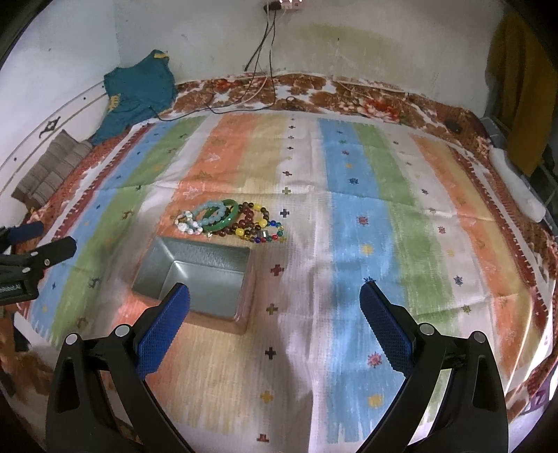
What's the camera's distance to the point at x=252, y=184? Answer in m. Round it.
0.42 meters.
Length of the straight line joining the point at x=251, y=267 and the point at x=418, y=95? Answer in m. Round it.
1.14 meters.
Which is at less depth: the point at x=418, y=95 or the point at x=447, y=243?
The point at x=447, y=243.
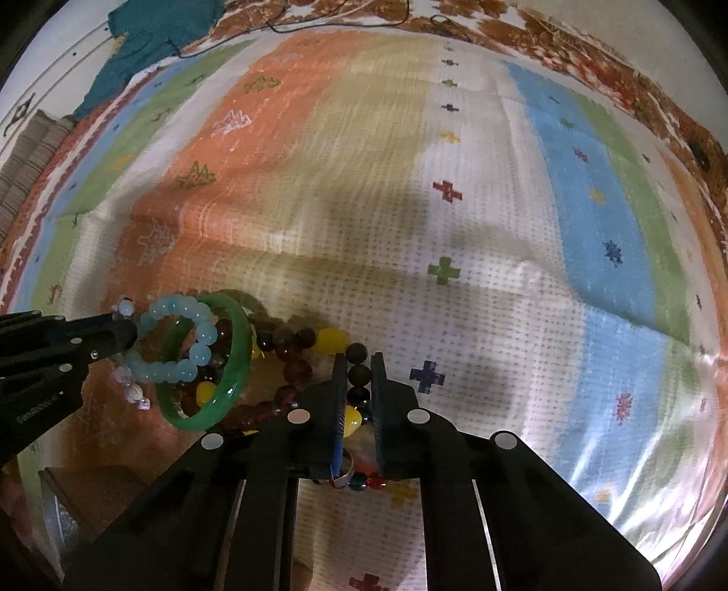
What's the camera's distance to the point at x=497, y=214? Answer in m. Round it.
0.15 meters.
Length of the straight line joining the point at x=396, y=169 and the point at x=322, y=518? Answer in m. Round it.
0.20 meters.
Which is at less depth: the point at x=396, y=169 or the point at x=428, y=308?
The point at x=428, y=308.
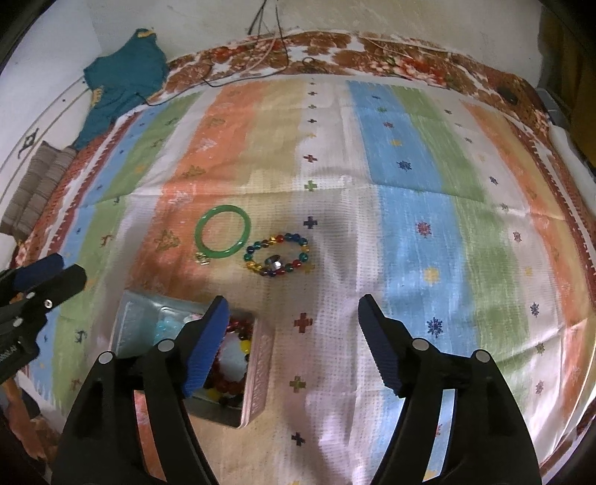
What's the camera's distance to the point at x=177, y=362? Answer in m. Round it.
0.07 meters.
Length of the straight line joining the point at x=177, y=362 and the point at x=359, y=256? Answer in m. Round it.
0.21 meters.
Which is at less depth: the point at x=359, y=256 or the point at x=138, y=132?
The point at x=359, y=256.
